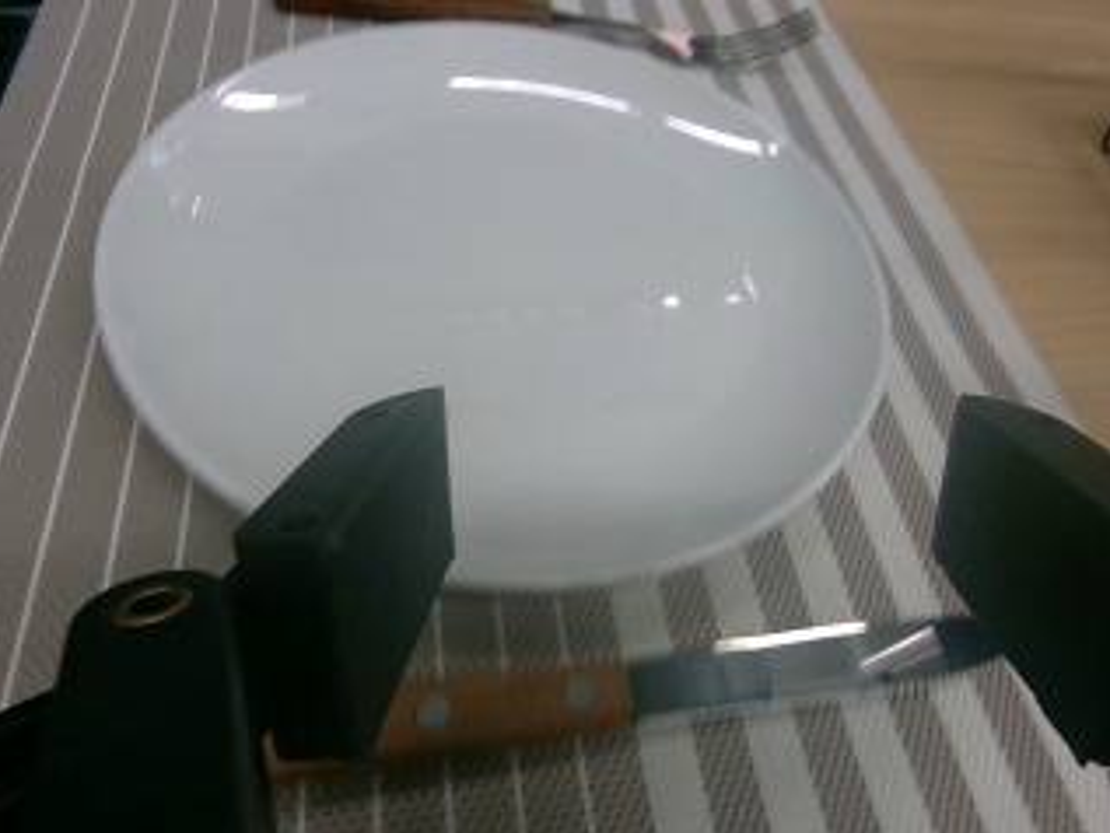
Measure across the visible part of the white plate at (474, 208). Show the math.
Real span ≈ 19.4 cm
Opposite edges: (122, 185), (866, 420)
Span in the image = sqrt((866 - 122)^2 + (420 - 185)^2) = 780 px
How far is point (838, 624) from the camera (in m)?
0.17
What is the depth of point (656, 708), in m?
0.15
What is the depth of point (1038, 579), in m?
0.08
